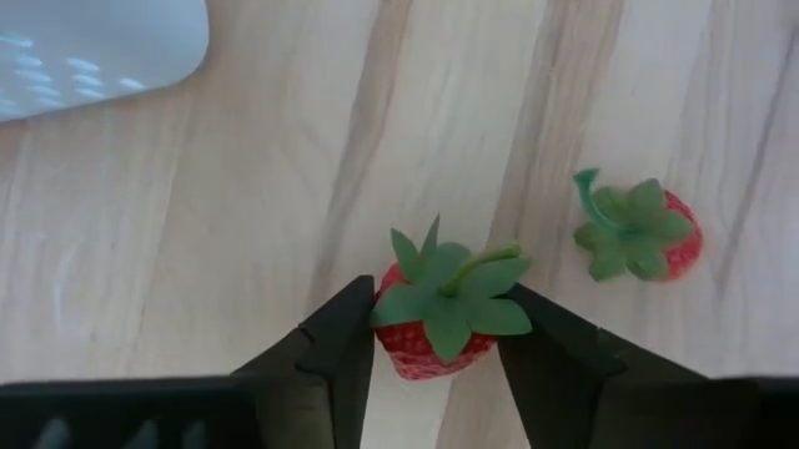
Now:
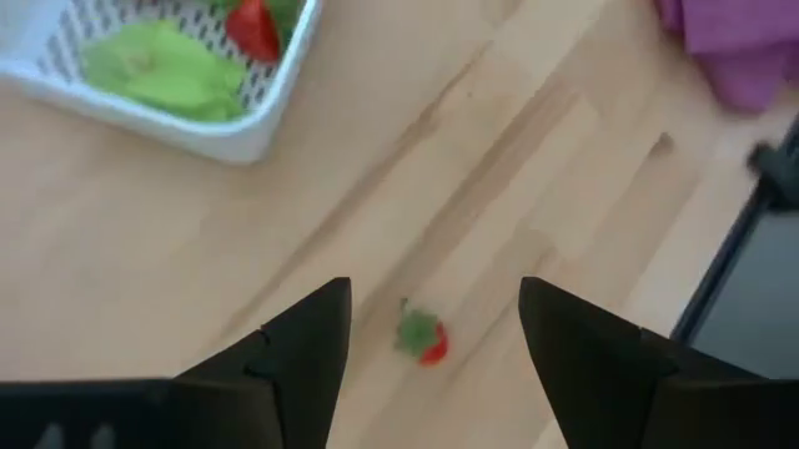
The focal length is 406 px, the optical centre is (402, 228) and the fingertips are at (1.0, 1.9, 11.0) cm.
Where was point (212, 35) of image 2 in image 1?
out of view
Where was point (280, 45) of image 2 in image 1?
out of view
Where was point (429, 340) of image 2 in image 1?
[666, 229]
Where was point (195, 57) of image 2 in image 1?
out of view
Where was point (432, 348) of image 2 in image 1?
[681, 243]
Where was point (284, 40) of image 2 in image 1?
out of view
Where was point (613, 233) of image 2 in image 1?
out of view
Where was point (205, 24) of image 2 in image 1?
out of view
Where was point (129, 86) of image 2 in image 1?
out of view
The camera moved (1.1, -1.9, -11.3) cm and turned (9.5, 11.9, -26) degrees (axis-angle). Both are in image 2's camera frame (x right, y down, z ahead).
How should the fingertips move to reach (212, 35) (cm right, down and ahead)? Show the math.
In image 1: out of view, so can't triangulate
Depth ≈ 21.8 cm
Right of the camera ≈ -10.3 cm
Down from the camera ≈ -10.5 cm
Offset = (right, down, depth) − fingertips = (-10.3, -10.5, 21.8) − (1.0, 1.9, 11.0) = (-11.3, -12.4, 10.8) cm
Between the fingers? no
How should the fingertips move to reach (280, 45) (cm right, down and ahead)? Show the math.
In image 1: out of view, so can't triangulate
Depth ≈ 21.6 cm
Right of the camera = (x − centre x) × depth ÷ focal length = (280 − 402) × 21.6 ÷ 406 = -6.5 cm
Down from the camera = (y − centre y) × depth ÷ focal length = (45 − 228) × 21.6 ÷ 406 = -9.7 cm
Offset = (right, down, depth) − fingertips = (-6.5, -9.7, 21.6) − (1.0, 1.9, 11.0) = (-7.5, -11.6, 10.6) cm
Between the fingers? no
